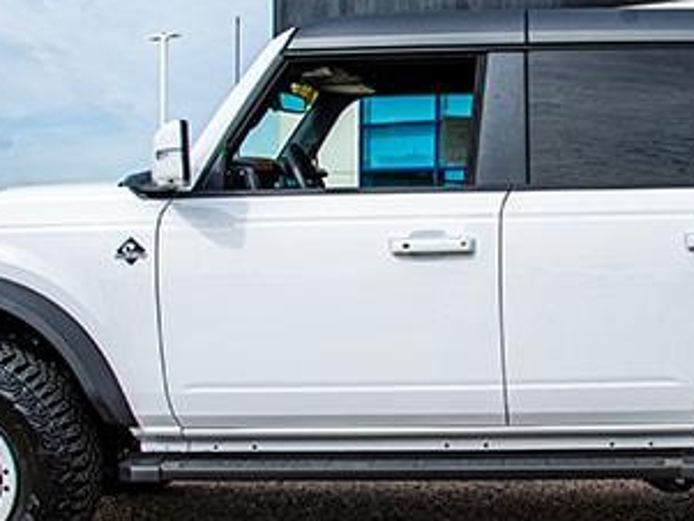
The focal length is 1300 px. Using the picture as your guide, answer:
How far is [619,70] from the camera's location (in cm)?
461

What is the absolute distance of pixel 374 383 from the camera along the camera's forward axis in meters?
4.50

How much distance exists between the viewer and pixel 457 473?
4.50 metres

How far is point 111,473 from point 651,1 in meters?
11.6

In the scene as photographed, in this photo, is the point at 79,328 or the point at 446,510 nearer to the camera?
the point at 79,328

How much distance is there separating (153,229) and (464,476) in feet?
4.55

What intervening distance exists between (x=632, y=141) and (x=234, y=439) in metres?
1.76

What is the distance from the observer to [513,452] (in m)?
4.55

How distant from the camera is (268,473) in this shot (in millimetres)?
4550

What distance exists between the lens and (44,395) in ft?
15.1

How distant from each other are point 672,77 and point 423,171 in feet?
3.13

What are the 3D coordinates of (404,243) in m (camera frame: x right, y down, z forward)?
(0.20, -0.06, 4.47)

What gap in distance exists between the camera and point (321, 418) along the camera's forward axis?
456 centimetres

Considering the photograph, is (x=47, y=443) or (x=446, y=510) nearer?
(x=47, y=443)

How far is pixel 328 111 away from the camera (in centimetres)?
519

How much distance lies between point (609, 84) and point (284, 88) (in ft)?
3.90

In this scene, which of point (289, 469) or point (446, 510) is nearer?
point (289, 469)

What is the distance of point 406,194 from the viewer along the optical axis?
14.9 ft

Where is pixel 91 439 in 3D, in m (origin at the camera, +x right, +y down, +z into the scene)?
(-0.90, 0.63, 4.68)

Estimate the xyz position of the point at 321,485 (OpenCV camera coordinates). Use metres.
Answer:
(-0.12, 1.12, 6.54)

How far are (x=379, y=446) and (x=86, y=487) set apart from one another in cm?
102
